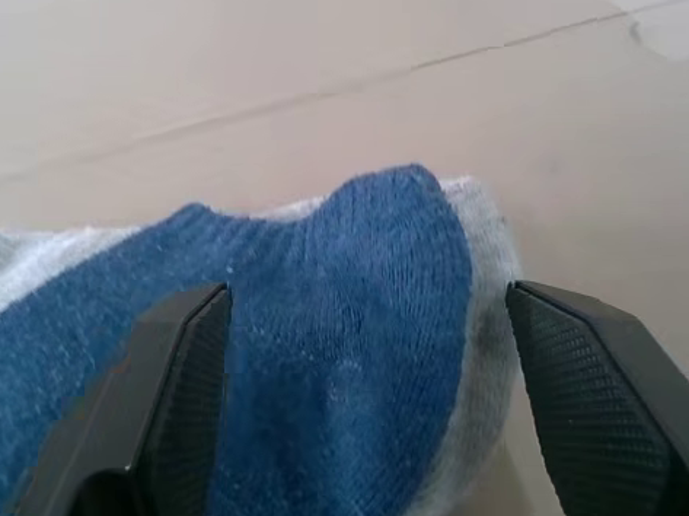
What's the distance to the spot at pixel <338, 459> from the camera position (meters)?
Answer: 0.099
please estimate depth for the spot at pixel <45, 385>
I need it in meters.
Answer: 0.098
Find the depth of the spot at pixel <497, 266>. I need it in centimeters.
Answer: 11.8
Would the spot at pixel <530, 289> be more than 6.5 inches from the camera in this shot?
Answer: No
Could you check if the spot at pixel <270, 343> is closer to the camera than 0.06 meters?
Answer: No
